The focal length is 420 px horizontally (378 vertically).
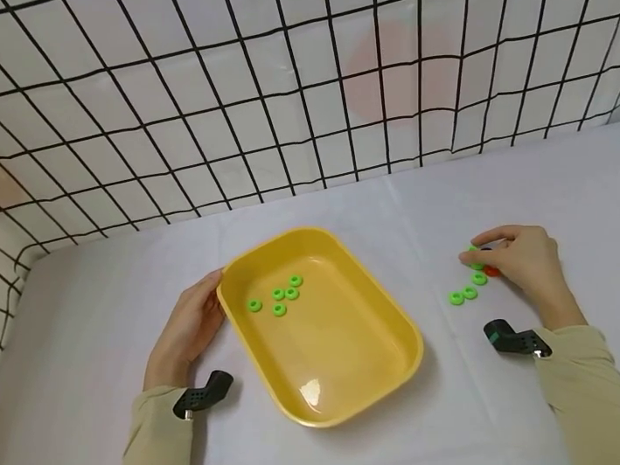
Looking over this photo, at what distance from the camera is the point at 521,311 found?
0.48 m

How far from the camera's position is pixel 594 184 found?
1.919 feet

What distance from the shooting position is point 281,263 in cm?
54.3

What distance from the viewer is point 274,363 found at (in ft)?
1.60

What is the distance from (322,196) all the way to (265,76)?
0.745 ft

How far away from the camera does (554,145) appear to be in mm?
641

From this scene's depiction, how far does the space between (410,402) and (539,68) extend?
490 millimetres

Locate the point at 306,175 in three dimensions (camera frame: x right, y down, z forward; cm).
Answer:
(-0.6, -9.8, 63.9)

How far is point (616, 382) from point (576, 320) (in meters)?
0.06

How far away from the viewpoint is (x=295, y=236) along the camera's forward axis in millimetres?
524

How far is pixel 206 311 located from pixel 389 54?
418 millimetres

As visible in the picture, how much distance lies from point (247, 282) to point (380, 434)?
247 mm

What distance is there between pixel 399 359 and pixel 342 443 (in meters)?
0.11

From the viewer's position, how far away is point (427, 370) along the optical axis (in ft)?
1.54

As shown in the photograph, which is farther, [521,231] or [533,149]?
[533,149]

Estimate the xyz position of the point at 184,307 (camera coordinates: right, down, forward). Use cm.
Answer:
(-14.5, 9.5, 48.9)

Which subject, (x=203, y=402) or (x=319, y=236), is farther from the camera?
(x=319, y=236)

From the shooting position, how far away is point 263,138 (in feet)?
1.89

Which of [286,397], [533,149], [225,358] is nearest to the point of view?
[286,397]

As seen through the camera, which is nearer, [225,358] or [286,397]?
[286,397]

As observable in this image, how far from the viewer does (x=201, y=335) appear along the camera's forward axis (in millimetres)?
509

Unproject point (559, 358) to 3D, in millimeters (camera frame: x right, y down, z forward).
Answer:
(230, 129, 399)

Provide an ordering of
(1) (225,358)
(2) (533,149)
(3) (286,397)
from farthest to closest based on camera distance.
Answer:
1. (2) (533,149)
2. (1) (225,358)
3. (3) (286,397)
